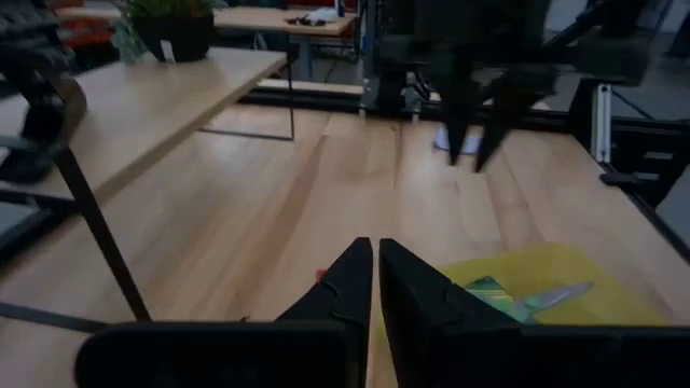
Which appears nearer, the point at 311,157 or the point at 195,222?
the point at 195,222

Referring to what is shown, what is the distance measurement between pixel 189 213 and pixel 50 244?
0.490 ft

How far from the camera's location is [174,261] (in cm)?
38.0

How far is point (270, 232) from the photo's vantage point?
1.394ft

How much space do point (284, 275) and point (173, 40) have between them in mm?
341

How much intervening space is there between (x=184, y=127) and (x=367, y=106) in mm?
470

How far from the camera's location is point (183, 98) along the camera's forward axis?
36.7 centimetres

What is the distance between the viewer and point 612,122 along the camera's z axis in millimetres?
664

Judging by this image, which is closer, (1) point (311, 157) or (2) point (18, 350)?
(2) point (18, 350)

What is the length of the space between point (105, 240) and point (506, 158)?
1.930ft

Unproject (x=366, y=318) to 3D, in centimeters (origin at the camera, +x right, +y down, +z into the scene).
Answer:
(0.3, 2.2, 6.3)

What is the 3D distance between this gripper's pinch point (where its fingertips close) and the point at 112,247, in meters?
0.216

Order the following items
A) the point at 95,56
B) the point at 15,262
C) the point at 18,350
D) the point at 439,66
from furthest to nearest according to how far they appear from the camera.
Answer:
the point at 95,56 > the point at 15,262 > the point at 18,350 > the point at 439,66

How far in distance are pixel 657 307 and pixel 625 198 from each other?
0.227m

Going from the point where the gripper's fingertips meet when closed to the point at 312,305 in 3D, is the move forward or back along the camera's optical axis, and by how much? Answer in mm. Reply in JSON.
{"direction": "back", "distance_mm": 45}

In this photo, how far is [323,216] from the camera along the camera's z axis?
455mm

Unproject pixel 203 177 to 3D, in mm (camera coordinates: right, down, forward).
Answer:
(-217, -31, 524)

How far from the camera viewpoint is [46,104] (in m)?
0.266

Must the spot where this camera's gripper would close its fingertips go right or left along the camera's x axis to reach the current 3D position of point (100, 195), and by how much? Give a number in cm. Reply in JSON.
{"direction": "left", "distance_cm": 17.3}

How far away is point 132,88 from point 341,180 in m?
0.287

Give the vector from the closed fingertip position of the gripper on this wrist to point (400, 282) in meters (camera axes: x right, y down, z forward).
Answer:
(0.002, 0.000, -0.030)

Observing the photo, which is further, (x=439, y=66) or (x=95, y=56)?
(x=95, y=56)

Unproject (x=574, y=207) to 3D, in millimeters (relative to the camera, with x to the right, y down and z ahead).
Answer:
(323, 14, 493)

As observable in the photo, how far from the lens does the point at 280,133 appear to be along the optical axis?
0.659m

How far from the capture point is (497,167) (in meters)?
0.582

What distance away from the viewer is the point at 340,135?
66.2 cm

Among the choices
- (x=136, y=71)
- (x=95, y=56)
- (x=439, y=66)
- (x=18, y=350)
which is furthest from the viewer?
(x=95, y=56)
